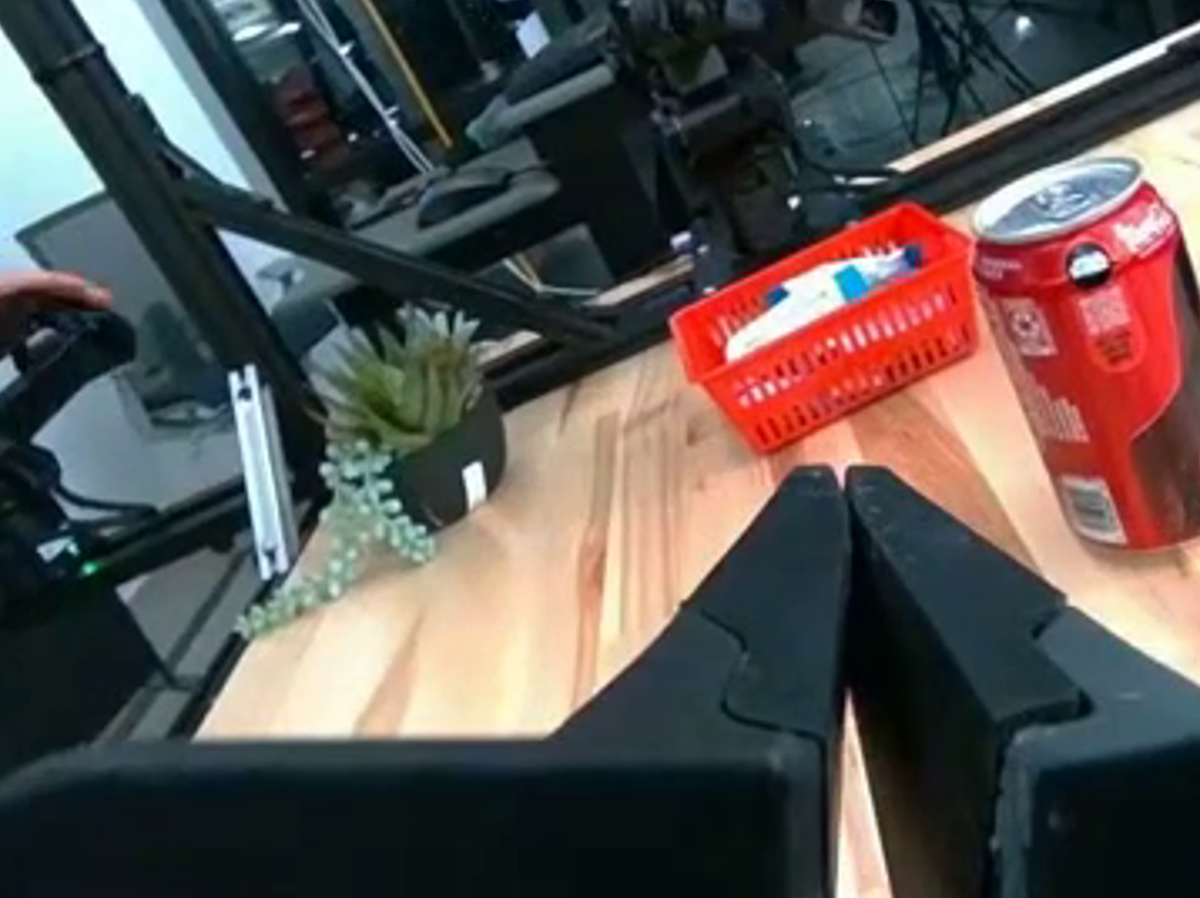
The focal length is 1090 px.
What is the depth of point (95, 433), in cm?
325.5
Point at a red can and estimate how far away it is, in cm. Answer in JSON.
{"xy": [1081, 256], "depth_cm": 31.7}
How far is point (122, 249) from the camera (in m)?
3.402
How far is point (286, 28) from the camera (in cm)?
360.3
